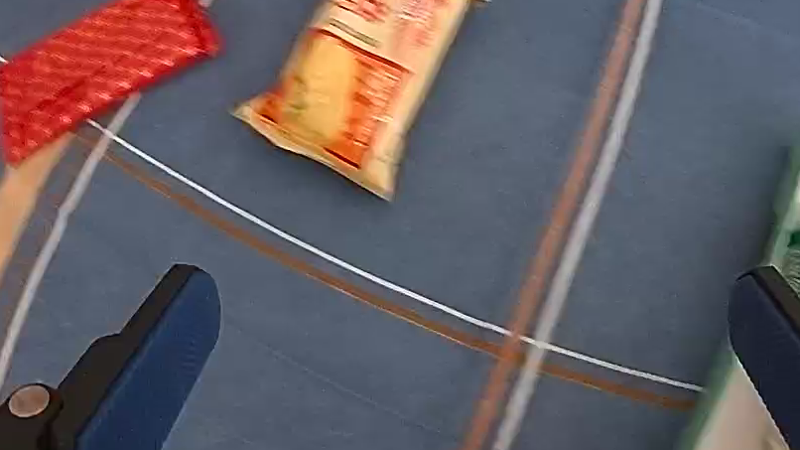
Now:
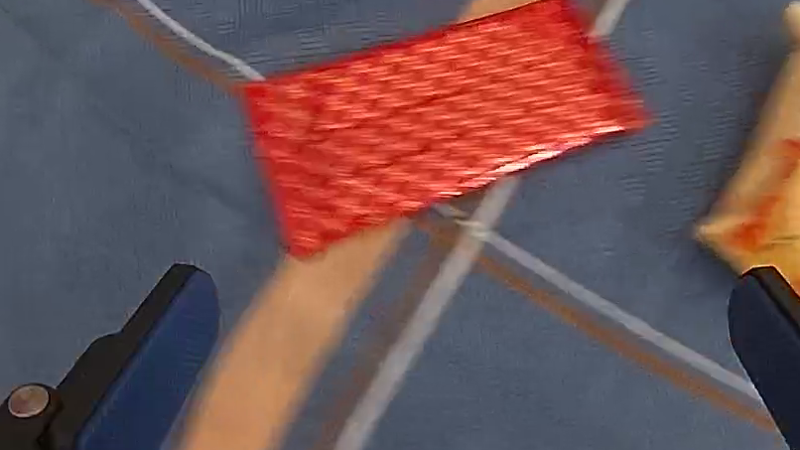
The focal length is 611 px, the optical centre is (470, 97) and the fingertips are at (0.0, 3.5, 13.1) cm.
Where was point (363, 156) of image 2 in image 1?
[46, 95]
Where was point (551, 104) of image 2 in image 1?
[156, 42]
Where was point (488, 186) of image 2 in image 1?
[116, 103]
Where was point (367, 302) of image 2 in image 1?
[46, 188]
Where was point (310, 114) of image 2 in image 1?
[25, 76]
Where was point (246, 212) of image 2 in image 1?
out of view
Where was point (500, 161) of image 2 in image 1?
[120, 85]
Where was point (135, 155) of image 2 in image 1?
out of view
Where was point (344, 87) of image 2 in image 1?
[42, 55]
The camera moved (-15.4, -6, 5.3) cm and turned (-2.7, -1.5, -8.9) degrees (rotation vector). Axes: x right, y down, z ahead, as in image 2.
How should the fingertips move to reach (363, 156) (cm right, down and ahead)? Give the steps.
Same point in image 1: (46, 95)
Lens distortion: too large to triangulate
Depth by eye ≈ 18.5 cm
Right of the camera = (x - centre x) · depth / focal length = (363 - 470) · 18.5 / 611 = -3.2 cm
Down from the camera = (y - centre y) · depth / focal length = (156 - 97) · 18.5 / 611 = 1.8 cm
From the fingertips = (right, down, depth) - fingertips = (-3.2, 1.8, 18.5) - (0.0, 3.5, 13.1) = (-3.2, -1.7, 5.4) cm
Would closing now pinch that exact spot? no
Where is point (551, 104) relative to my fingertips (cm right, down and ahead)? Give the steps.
Same point in image 1: (156, 42)
Lens distortion: too large to triangulate
Depth by eye ≈ 19.7 cm
Right of the camera = (x - centre x) · depth / focal length = (551 - 470) · 19.7 / 611 = 2.6 cm
Down from the camera = (y - centre y) · depth / focal length = (104 - 97) · 19.7 / 611 = 0.2 cm
From the fingertips = (right, down, depth) - fingertips = (2.6, 0.2, 19.7) - (0.0, 3.5, 13.1) = (2.6, -3.3, 6.6) cm
Would closing now pinch that exact spot? no
